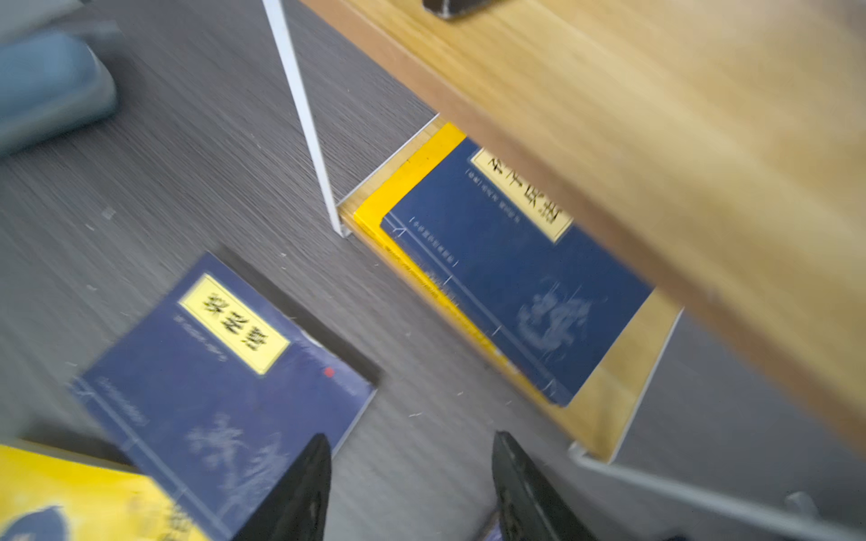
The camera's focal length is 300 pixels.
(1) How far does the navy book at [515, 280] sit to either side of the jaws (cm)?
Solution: right 7.9 cm
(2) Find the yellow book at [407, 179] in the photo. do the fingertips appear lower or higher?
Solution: lower
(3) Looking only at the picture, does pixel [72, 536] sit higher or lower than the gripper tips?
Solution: lower
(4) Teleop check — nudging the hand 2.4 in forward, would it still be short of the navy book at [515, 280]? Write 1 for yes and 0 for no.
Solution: 1
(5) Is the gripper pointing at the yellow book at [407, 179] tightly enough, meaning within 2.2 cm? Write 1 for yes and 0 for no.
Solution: 0
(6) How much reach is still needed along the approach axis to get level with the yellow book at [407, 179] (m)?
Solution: 0.210 m
